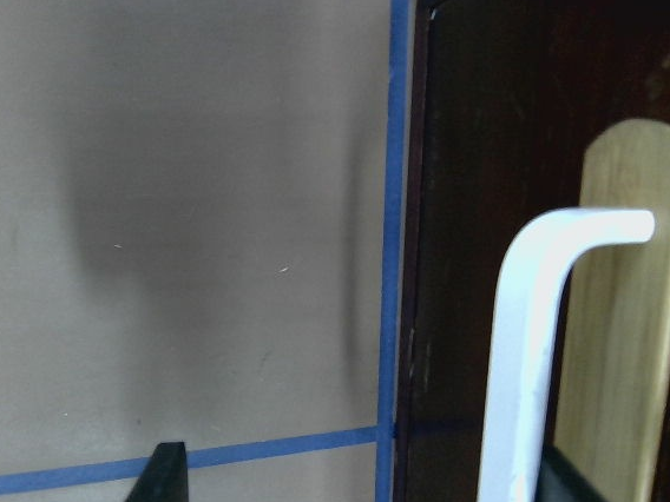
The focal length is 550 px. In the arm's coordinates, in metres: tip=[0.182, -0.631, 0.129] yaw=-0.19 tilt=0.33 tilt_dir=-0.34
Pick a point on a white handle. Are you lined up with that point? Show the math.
White handle: at (518, 397)
Going straight down, the gripper lands at: (248, 294)
Gap right in the image ≈ 0.032 m
Gap up in the image ≈ 0.015 m (as if seen from straight overhead; perspective puts the point's pixel below the landing spot)
Image right, in the arm's axes = (cos(yaw), sin(yaw)) = (cos(-0.19), sin(-0.19)) = (0.982, -0.189)
Image up, in the arm's axes = (-sin(yaw), cos(yaw)) = (0.189, 0.982)
Move = gap right · image right + gap up · image up = 0.032 · (0.982, -0.189) + 0.015 · (0.189, 0.982) = (0.034, 0.009) m
New position = tip + move = (0.182, -0.631) + (0.034, 0.009) = (0.216, -0.622) m
Distance to move = √(0.034² + 0.009²) = 0.035 m
Lined up (within 0.02 m)? 0.035 ≥ 0.02, so no
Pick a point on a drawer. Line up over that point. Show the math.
Drawer: at (624, 350)
Going straight down, the gripper lands at: (248, 294)
Gap right in the image ≈ 0.075 m
Gap up in the image ≈ 0.017 m (as if seen from straight overhead; perspective puts the point's pixel below the landing spot)
Image right, in the arm's axes = (cos(yaw), sin(yaw)) = (cos(-0.19), sin(-0.19)) = (0.982, -0.189)
Image up, in the arm's axes = (-sin(yaw), cos(yaw)) = (0.189, 0.982)
Move = gap right · image right + gap up · image up = 0.075 · (0.982, -0.189) + 0.017 · (0.189, 0.982) = (0.077, 0.003) m
New position = tip + move = (0.182, -0.631) + (0.077, 0.003) = (0.259, -0.628) m
Distance to move = √(0.077² + 0.003²) = 0.077 m
Lined up before moving (within 0.02 m)? 0.077 ≥ 0.02, so no
